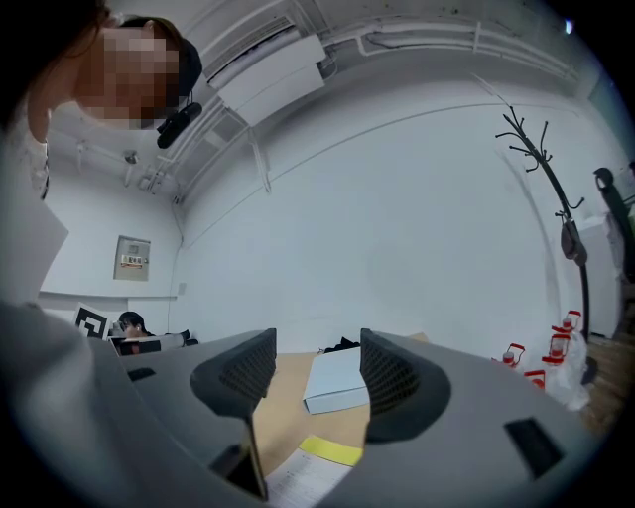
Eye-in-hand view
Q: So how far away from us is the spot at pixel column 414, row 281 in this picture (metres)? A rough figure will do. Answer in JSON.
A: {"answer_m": 0.68}
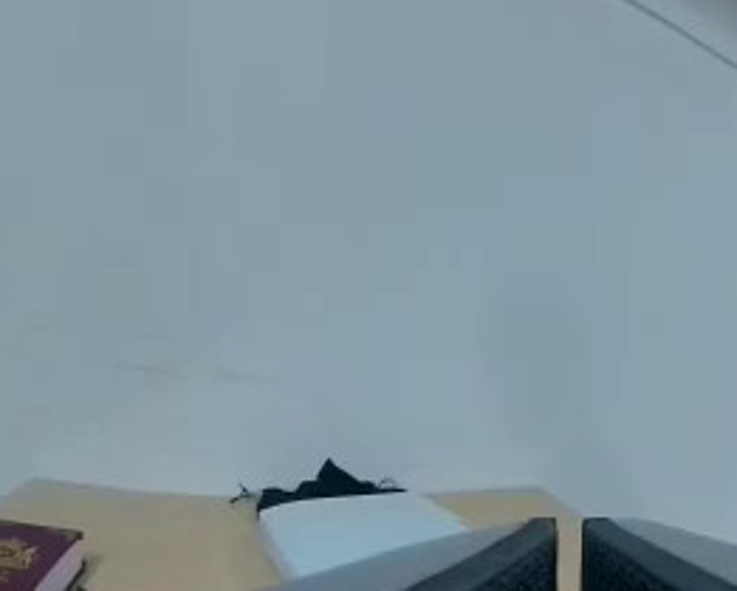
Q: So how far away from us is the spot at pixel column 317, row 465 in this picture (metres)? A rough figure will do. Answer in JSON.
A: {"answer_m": 0.79}
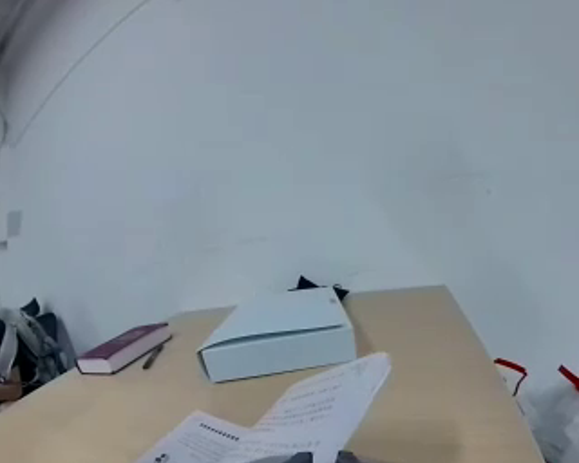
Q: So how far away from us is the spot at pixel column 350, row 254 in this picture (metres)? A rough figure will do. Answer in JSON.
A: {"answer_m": 0.78}
